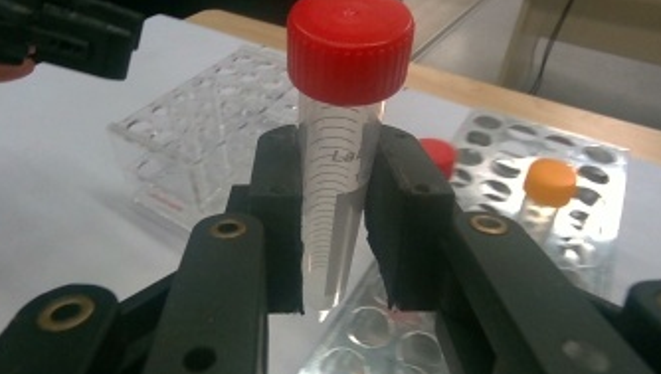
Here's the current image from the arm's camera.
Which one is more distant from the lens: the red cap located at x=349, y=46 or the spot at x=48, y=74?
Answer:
the spot at x=48, y=74
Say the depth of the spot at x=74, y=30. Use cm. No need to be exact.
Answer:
18 cm
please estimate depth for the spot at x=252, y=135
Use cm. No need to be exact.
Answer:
34 cm
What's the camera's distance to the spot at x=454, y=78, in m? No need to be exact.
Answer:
0.55 m
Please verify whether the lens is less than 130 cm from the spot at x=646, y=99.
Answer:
no
